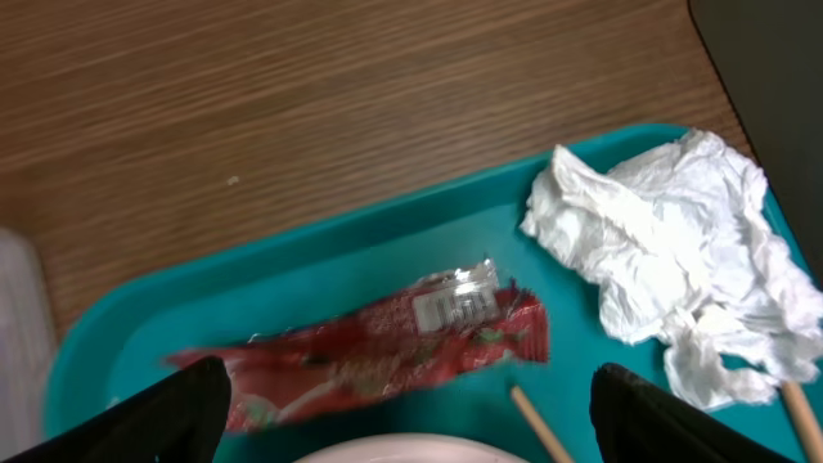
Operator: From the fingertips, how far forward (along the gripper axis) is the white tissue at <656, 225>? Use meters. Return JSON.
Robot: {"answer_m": 0.065}
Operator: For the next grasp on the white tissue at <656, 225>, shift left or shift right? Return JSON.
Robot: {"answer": "right"}
